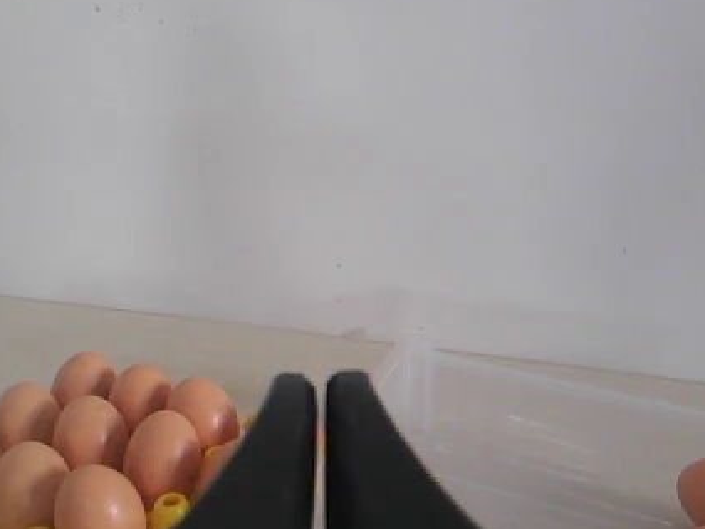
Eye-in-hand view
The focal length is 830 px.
(1) Which one is farther, camera-wise: the surface at (x=237, y=402) or the surface at (x=148, y=413)?
Solution: The surface at (x=237, y=402).
(2) For the surface at (x=52, y=131) and the box located at (x=551, y=462), which is farther from the camera?
Solution: The surface at (x=52, y=131).
(3) State how much farther from the camera the surface at (x=126, y=7) is than the surface at (x=543, y=519). [cm] Round it.
Solution: Approximately 15 centimeters.
(4) What's the range from the camera to the surface at (x=145, y=324), in cm? Round it.
Solution: Approximately 78 centimeters.
(5) At what distance from the camera does the surface at (x=363, y=12) appear, in cm? Round it.
Solution: Approximately 62 centimeters.
(6) I'm wondering how far the surface at (x=126, y=7) is from the box located at (x=551, y=462). [cm] Round it.
Solution: Approximately 48 centimeters.
